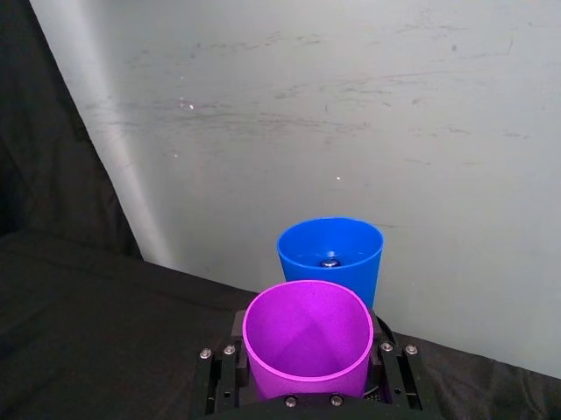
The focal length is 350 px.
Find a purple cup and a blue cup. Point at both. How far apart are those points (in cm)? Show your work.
Purple cup: pixel (308, 330), depth: about 16.1 cm
Blue cup: pixel (337, 249), depth: about 23.2 cm
Gap across the image: about 3.9 cm
Depth gap = 23.2 - 16.1 = 7.1 cm
Total distance = sqrt(gap across the image^2 + depth gap^2) = sqrt(3.9^2 + 7.1^2) = 8.1 cm
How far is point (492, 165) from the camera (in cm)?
52.1
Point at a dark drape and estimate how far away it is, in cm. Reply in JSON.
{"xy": [57, 192], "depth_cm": 79.8}
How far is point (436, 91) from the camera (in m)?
0.51
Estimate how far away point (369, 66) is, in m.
0.54
